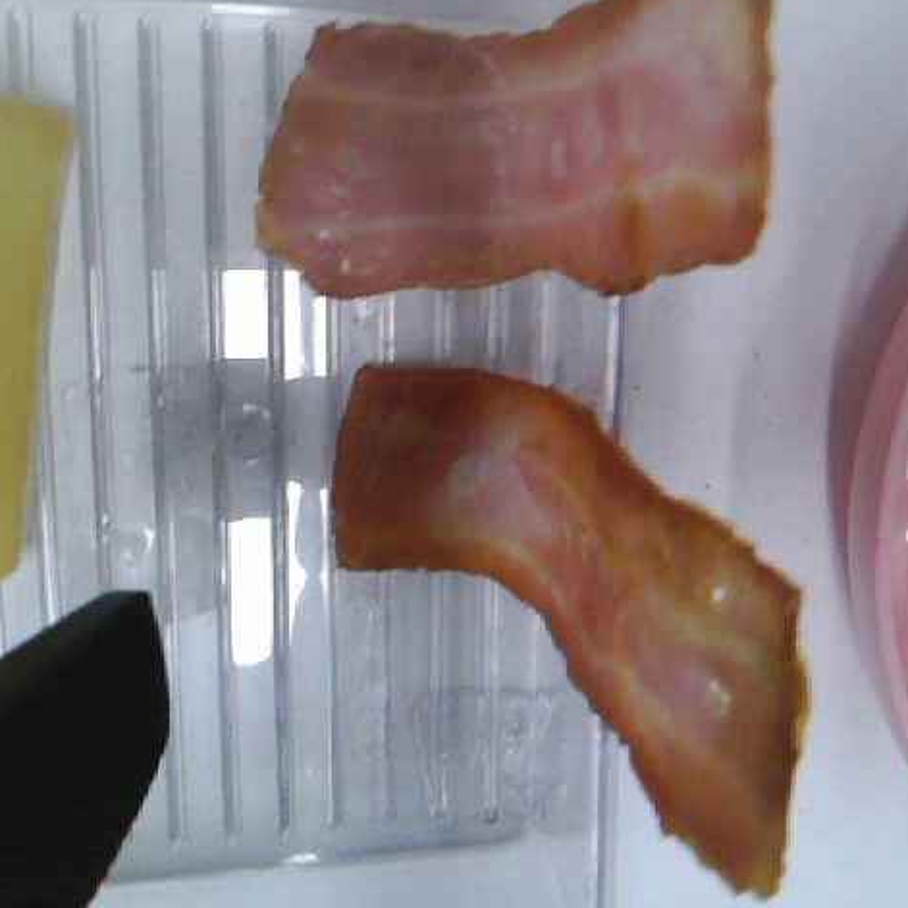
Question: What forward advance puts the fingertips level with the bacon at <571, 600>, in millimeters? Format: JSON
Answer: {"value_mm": 40}

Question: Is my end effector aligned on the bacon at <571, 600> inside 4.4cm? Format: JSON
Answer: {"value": true}

